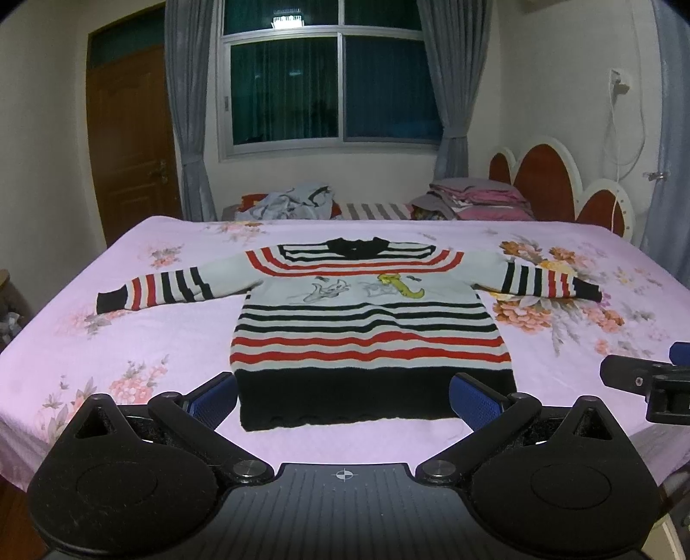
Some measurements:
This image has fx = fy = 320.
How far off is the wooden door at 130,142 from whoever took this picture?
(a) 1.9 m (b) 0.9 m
a
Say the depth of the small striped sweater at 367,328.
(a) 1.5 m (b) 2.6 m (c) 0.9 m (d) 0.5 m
d
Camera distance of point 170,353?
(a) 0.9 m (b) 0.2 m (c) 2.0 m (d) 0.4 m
d
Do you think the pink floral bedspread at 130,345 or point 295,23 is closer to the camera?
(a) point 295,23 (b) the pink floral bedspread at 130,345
b
